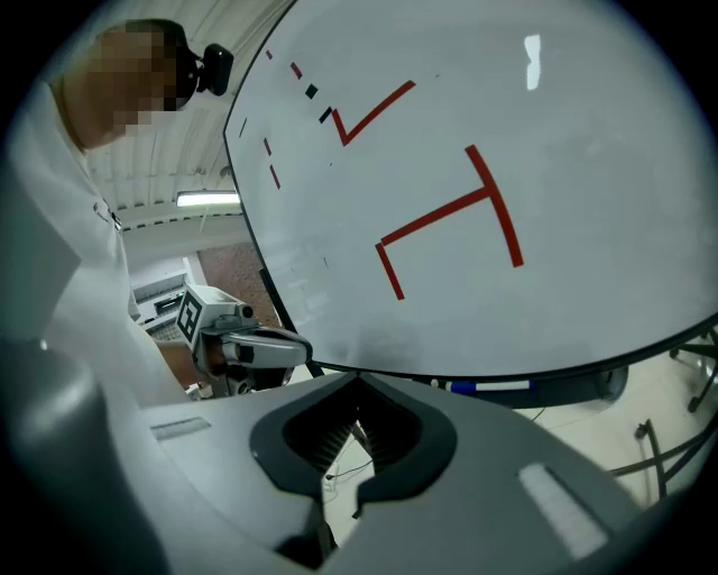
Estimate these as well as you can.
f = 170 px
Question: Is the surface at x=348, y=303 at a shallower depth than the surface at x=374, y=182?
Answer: No.

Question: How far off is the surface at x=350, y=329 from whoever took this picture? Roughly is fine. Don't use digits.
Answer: Twelve inches.

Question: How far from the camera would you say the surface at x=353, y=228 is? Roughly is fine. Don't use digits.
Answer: Nine inches.

